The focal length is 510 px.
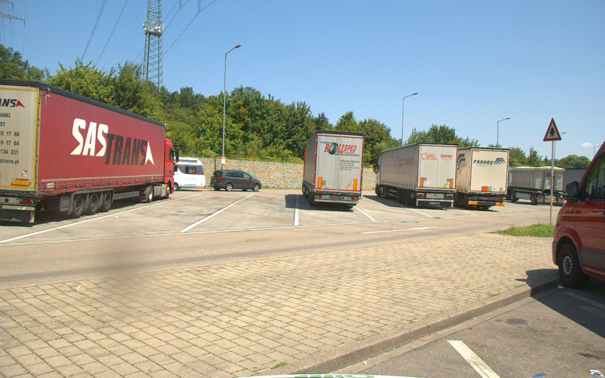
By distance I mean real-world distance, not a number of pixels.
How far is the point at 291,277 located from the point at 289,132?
5277 centimetres

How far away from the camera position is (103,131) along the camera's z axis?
19.4 m

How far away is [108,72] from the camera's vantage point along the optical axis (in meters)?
44.4

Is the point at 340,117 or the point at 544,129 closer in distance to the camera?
the point at 544,129

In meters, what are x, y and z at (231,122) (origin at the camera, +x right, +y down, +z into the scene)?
(-7.93, -6.30, 53.26)

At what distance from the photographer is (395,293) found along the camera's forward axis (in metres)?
6.80

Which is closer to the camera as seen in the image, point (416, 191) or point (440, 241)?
point (440, 241)

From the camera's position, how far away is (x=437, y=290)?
7076 millimetres

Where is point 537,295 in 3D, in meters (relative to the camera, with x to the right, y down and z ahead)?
(3.35, 1.52, 7.42)

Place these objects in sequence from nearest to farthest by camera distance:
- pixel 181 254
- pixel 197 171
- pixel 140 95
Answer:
pixel 181 254 < pixel 197 171 < pixel 140 95

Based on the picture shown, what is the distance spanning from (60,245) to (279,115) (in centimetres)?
4889

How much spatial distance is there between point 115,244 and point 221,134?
41332 mm

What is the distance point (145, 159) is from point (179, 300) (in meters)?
19.9

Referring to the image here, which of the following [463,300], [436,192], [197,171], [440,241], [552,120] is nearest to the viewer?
[463,300]

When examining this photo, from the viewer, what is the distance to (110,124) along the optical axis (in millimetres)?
19992

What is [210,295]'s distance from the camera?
6.30 m

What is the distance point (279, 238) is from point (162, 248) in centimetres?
368

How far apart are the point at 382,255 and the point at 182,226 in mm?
8838

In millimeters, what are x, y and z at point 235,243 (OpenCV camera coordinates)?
(-1809, 1364, 12744)

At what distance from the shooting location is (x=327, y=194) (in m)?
28.0

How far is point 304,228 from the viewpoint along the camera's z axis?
17.7 metres

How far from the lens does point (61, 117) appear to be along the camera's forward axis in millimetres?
15904
